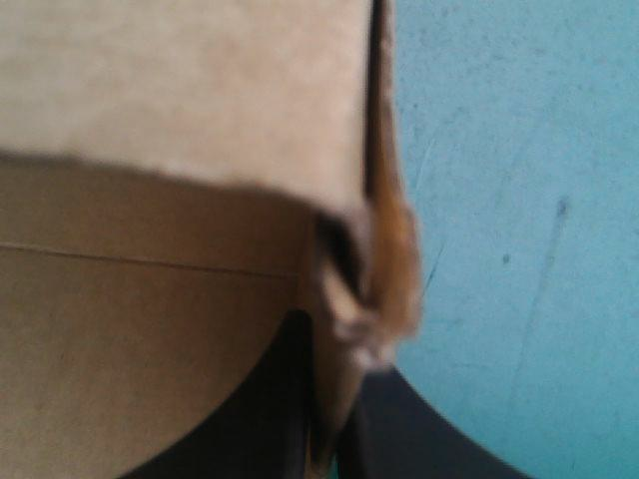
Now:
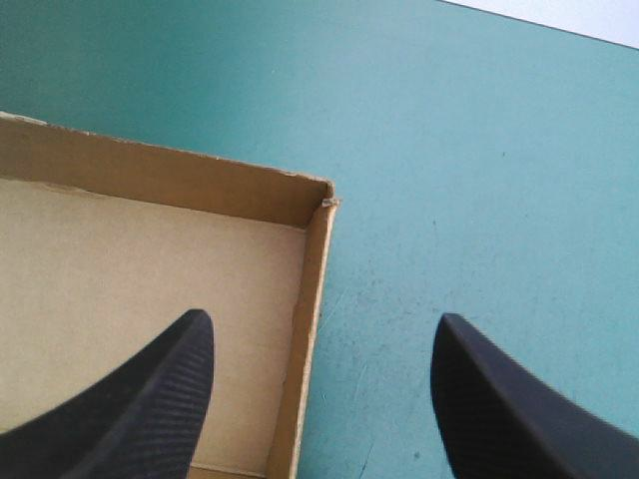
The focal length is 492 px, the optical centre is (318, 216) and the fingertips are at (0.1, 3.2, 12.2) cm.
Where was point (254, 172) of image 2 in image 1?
out of view
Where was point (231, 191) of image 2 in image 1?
out of view
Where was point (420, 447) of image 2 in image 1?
[513, 249]
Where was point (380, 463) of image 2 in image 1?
[455, 269]
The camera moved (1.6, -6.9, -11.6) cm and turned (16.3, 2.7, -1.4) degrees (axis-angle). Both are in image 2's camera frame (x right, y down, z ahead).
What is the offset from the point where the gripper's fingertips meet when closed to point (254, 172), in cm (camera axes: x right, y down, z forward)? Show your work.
Same point in image 1: out of view, so can't triangulate
Depth ~ 30.1 cm
Right of the camera = (x - centre x) * depth / focal length = (254 - 318) * 30.1 / 492 = -3.9 cm
Down from the camera = (y - centre y) * depth / focal length = (172 - 216) * 30.1 / 492 = -2.7 cm
From the fingertips = (right, down, depth) - fingertips = (-3.9, -2.7, 30.1) - (0.1, 3.2, 12.2) = (-4.0, -5.9, 17.9) cm
Between the fingers? no
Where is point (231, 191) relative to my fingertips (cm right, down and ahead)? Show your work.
Same point in image 1: out of view, so can't triangulate
Depth ~ 33.5 cm
Right of the camera = (x - centre x) * depth / focal length = (231 - 318) * 33.5 / 492 = -5.9 cm
Down from the camera = (y - centre y) * depth / focal length = (191 - 216) * 33.5 / 492 = -1.7 cm
From the fingertips = (right, down, depth) - fingertips = (-5.9, -1.7, 33.5) - (0.1, 3.2, 12.2) = (-6.0, -4.9, 21.3) cm
Between the fingers? no
